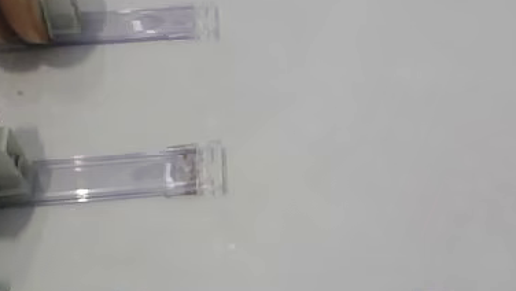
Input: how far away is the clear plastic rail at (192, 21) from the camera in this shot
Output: From the viewpoint of this photo, the clear plastic rail at (192, 21) is 512 millimeters away.
